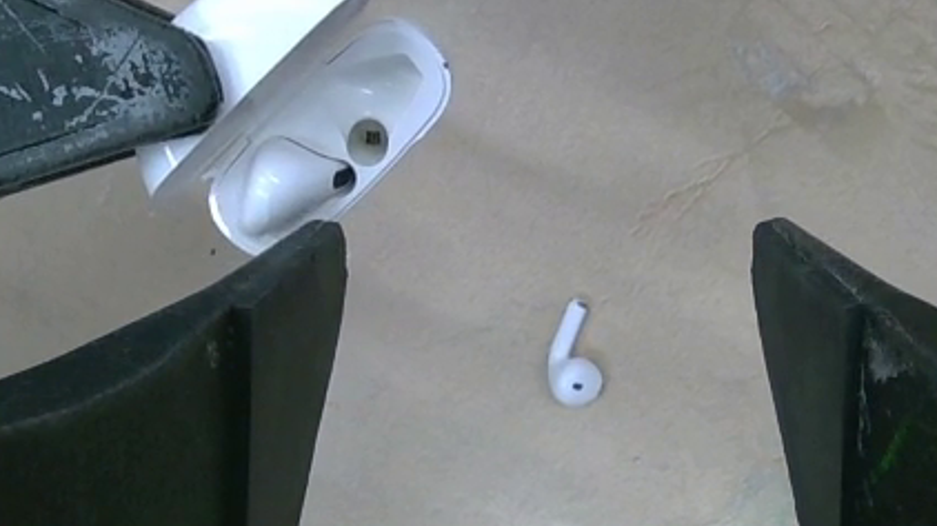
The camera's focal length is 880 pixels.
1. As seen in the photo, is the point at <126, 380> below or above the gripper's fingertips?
The point at <126, 380> appears below the gripper's fingertips in the photo.
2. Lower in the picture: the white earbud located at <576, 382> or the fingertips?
The white earbud located at <576, 382> is lower in the picture.
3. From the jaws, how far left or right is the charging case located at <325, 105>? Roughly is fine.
Just about 0.04 meters left.
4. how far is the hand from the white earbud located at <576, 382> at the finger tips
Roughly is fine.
The gap is 0.14 meters.
